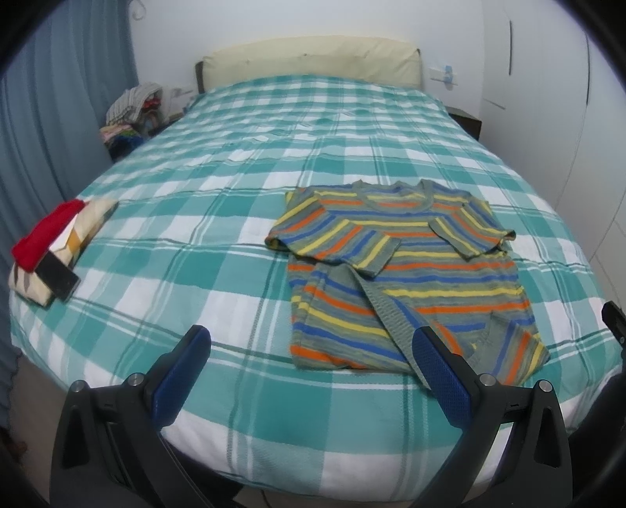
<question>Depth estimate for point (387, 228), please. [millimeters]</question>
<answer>387 mm.</answer>
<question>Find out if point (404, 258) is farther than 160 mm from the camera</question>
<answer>Yes.</answer>
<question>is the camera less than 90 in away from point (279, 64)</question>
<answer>Yes.</answer>
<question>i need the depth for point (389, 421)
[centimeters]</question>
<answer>18.5 cm.</answer>
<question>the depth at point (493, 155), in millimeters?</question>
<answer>640 mm.</answer>
